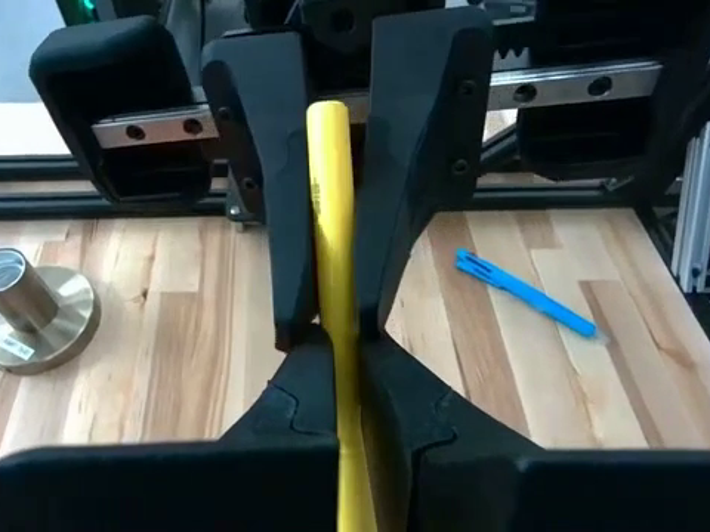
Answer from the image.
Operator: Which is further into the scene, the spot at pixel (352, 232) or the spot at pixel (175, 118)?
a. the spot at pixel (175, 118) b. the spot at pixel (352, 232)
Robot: a. the spot at pixel (175, 118)
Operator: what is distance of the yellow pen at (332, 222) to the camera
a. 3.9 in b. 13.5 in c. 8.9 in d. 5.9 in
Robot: a. 3.9 in
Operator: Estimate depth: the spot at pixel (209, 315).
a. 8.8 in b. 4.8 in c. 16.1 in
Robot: c. 16.1 in
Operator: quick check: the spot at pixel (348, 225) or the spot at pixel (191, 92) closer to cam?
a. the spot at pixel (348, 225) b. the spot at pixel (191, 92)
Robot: a. the spot at pixel (348, 225)
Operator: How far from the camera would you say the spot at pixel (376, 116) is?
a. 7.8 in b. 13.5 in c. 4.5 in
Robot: c. 4.5 in
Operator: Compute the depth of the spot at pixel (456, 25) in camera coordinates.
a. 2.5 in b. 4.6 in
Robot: b. 4.6 in
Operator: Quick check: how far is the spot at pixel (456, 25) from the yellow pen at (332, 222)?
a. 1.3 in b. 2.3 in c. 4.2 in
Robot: b. 2.3 in
